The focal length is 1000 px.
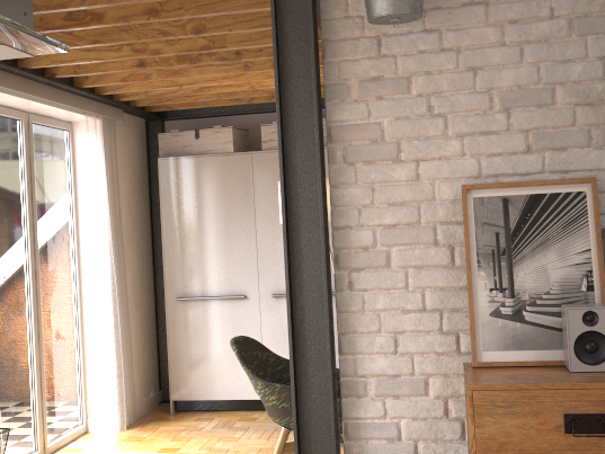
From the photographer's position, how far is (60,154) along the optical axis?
6907mm

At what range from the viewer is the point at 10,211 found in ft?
19.8

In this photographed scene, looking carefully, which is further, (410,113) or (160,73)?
(160,73)

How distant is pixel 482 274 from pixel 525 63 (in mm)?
697

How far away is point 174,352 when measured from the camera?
25.5 ft

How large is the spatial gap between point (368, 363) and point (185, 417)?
4.46 m

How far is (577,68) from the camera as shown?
328cm

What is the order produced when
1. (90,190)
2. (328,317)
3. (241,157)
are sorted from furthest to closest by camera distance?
(241,157), (90,190), (328,317)

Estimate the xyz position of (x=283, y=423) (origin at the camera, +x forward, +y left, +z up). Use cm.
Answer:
(524, 10, -102)

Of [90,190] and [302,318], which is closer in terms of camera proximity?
[302,318]

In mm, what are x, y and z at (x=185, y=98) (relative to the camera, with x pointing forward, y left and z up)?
(7379, 872, 958)

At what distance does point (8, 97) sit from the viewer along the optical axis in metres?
5.65

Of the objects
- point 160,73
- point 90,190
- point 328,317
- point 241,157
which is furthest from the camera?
point 241,157

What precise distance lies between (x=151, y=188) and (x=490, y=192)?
533 cm

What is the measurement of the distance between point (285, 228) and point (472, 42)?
2.83ft

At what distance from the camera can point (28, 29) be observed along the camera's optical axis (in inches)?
72.1

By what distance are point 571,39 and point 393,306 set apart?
1032 millimetres

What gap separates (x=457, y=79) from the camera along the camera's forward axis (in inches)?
131

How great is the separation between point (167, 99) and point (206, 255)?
1.24 metres

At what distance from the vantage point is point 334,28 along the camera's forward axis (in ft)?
11.1

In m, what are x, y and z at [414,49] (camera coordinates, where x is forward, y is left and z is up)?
(3.35, -0.37, 0.59)

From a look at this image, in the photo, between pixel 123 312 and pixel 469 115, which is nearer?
pixel 469 115

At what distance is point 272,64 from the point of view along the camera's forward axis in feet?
20.0
